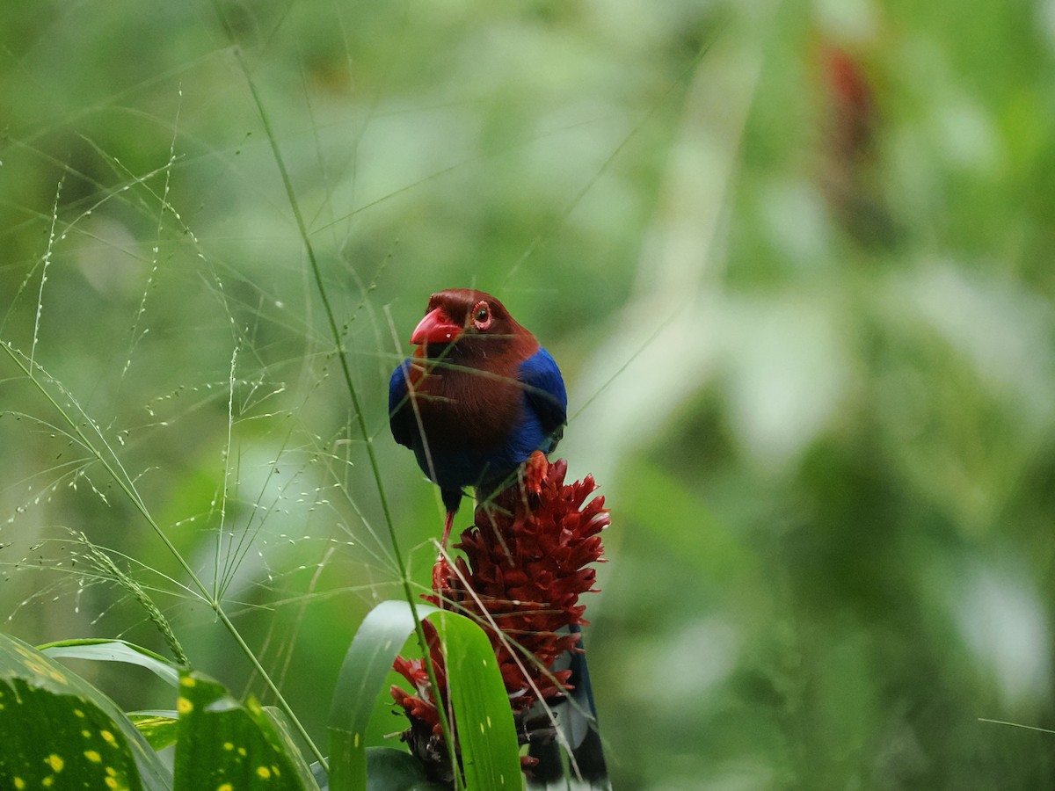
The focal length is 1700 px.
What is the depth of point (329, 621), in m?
1.34
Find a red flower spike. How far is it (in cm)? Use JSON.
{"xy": [512, 595], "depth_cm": 88.4}
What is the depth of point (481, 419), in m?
0.98
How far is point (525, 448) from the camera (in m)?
1.00
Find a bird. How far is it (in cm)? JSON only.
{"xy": [475, 397], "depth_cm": 98.1}
